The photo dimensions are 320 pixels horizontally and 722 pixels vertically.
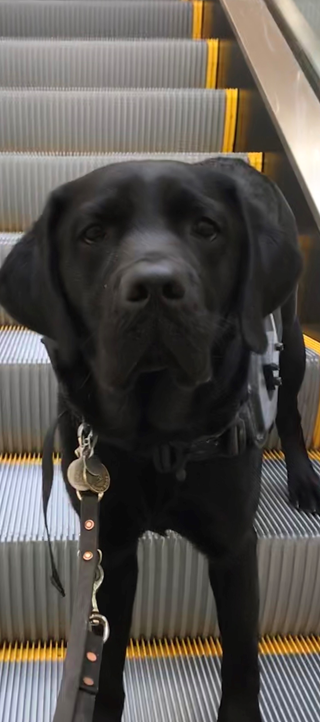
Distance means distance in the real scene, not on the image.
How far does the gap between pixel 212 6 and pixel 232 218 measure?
7.68 feet

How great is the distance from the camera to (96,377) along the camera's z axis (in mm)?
877

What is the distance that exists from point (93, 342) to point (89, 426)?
0.12m

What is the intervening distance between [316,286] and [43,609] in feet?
3.26

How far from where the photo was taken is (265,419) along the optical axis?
1135 millimetres

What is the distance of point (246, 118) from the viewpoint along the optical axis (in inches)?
92.8

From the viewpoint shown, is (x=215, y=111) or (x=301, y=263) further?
(x=215, y=111)

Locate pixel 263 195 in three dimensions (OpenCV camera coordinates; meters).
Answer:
(0.18, -0.28, 1.20)

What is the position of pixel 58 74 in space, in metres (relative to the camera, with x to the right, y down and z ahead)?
(-0.38, -1.08, 2.63)

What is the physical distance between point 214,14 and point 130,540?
8.17ft

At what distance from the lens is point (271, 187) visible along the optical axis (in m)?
1.29

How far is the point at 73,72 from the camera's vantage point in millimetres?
2640

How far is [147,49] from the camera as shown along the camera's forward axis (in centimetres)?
261

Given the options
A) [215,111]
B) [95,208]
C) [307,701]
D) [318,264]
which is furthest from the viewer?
[215,111]

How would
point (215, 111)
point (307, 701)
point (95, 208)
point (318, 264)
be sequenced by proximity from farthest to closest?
point (215, 111) → point (318, 264) → point (307, 701) → point (95, 208)

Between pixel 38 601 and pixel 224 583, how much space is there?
15.9 inches

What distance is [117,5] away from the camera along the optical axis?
2970 mm

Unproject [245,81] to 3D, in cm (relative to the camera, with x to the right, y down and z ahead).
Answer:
(29, -96, 241)

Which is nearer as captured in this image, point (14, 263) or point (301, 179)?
point (14, 263)

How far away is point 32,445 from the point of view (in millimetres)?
1600

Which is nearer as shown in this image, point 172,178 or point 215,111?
point 172,178

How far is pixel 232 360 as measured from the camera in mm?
937

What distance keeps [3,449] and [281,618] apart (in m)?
0.71
